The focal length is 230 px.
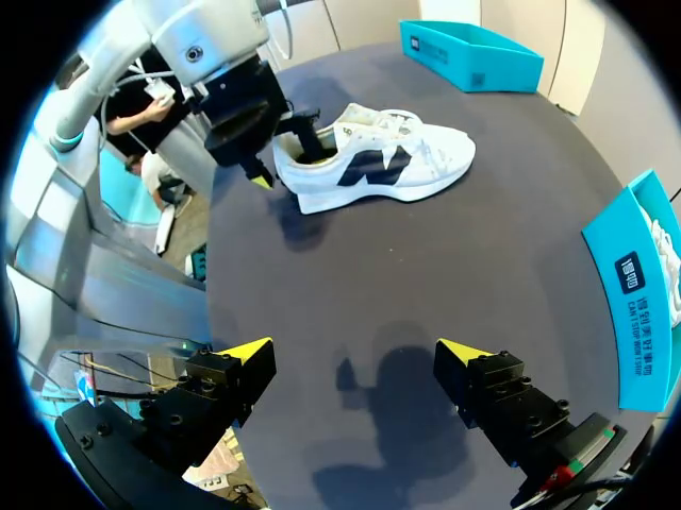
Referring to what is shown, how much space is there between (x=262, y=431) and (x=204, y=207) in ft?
6.21

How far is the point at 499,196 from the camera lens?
281mm

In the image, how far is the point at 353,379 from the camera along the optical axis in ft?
0.80

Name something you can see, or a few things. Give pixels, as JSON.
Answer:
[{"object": "white lace-up sneaker", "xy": [371, 168]}]

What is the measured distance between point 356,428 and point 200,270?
98.5 cm

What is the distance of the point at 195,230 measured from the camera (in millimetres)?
1498

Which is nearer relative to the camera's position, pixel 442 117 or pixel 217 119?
pixel 217 119

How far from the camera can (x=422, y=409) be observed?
8.42 inches

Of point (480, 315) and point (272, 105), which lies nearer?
point (272, 105)

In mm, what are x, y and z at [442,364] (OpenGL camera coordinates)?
(48, -58, -109)

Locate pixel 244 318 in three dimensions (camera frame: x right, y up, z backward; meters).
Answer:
(-0.166, -0.085, -0.299)

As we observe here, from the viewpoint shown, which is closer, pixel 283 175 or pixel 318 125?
pixel 283 175

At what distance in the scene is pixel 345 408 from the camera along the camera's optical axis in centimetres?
23.2

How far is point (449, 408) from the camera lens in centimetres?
20.7

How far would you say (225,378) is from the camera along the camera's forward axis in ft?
0.21

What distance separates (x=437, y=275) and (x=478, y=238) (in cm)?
8.0

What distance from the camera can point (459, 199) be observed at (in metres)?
0.29

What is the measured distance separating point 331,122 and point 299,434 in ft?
1.83
